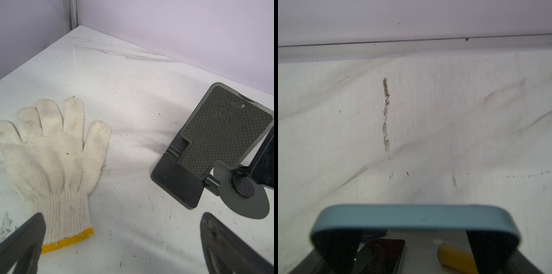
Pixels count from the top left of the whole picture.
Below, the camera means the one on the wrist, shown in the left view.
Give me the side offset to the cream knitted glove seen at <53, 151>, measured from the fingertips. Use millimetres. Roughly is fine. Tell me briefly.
Should be 99 mm left.
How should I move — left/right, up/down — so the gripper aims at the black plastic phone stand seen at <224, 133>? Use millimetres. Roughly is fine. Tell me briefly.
Just 107 mm right and 15 mm up.
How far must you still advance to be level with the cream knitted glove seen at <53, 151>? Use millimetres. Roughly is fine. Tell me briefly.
About 117 mm along the axis.
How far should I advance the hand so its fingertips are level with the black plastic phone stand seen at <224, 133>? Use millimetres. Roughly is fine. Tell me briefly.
86 mm forward.
